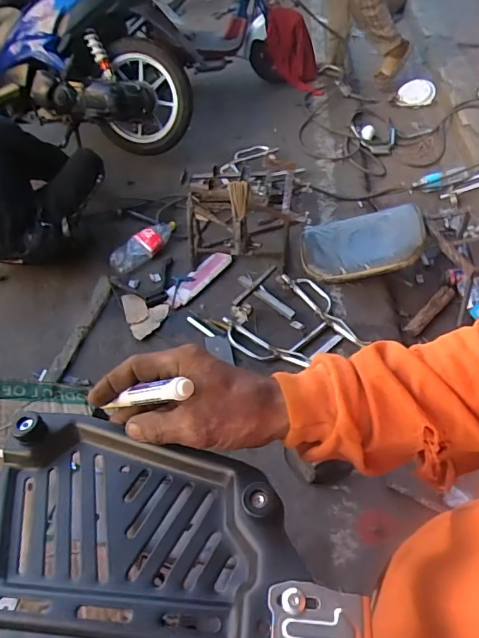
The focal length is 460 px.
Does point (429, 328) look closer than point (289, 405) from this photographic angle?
No

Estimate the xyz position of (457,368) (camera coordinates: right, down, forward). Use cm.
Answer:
(15.5, 3.5, 32.5)

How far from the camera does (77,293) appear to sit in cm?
180.4

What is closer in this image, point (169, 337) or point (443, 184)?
point (169, 337)

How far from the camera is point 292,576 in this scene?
26.5cm

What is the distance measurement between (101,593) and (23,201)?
174.9 centimetres

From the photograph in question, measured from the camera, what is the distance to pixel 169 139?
2.325 m

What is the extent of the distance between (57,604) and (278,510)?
0.477 feet

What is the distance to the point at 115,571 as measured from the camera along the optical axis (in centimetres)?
29.0

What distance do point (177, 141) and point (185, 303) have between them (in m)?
0.997

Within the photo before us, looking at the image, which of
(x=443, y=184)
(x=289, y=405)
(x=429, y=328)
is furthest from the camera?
(x=443, y=184)

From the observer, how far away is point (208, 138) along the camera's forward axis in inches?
93.75

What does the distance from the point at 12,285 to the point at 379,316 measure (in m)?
1.451

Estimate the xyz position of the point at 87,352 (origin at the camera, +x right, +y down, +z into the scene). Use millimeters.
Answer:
(-535, 119, 1608)

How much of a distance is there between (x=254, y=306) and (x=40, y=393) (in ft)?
4.142

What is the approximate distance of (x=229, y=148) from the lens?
239.5 centimetres

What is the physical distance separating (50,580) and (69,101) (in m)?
2.220

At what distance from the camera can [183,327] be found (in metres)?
1.700

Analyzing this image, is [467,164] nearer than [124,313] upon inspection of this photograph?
No

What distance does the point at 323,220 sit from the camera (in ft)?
7.081

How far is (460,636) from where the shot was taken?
0.840ft

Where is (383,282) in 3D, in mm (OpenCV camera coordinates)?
(600, -154, 1897)

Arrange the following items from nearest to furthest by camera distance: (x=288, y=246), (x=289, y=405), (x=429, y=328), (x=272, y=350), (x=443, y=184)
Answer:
(x=289, y=405)
(x=272, y=350)
(x=429, y=328)
(x=288, y=246)
(x=443, y=184)
